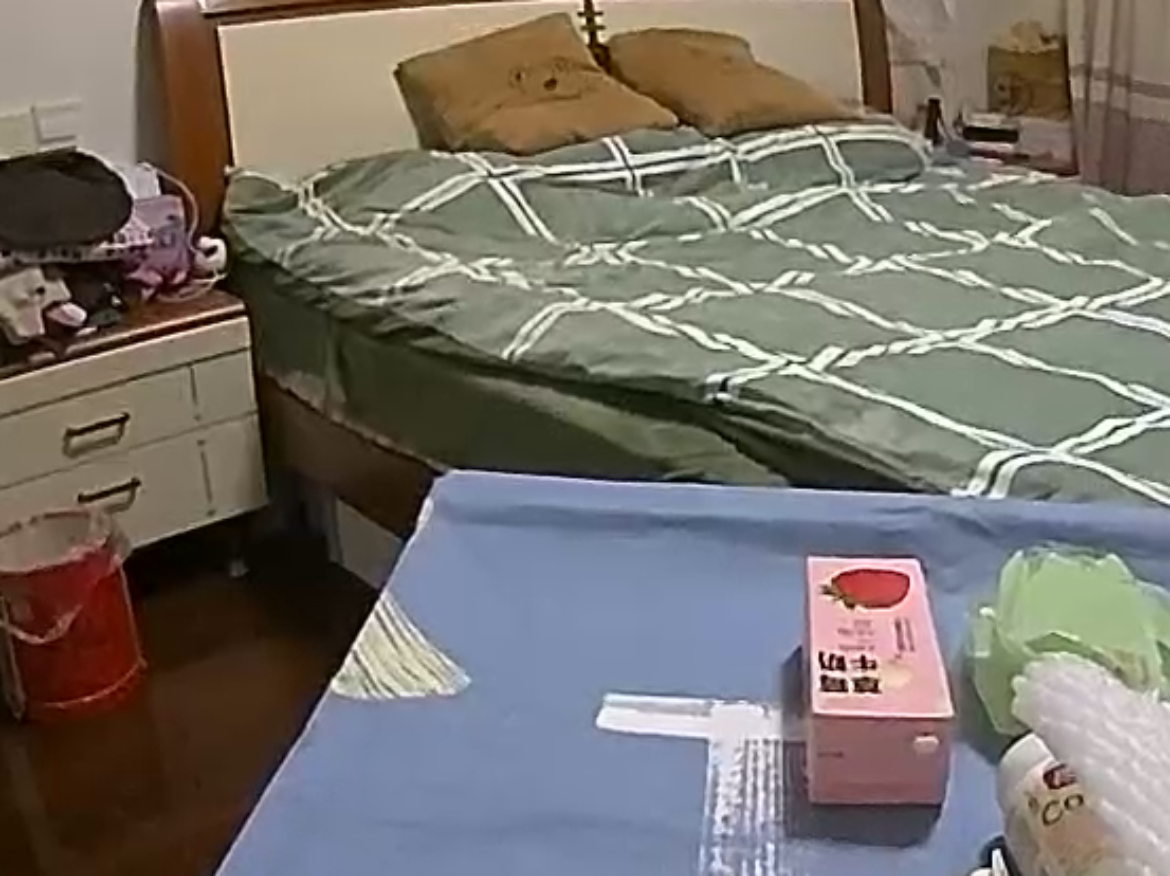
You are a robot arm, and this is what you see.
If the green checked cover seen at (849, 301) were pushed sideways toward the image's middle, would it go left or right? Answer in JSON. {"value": "left"}
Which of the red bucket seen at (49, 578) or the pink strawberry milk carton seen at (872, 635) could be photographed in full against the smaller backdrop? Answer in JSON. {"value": "the pink strawberry milk carton"}
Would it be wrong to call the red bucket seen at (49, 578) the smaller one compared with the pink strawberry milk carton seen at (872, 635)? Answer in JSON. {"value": "yes"}
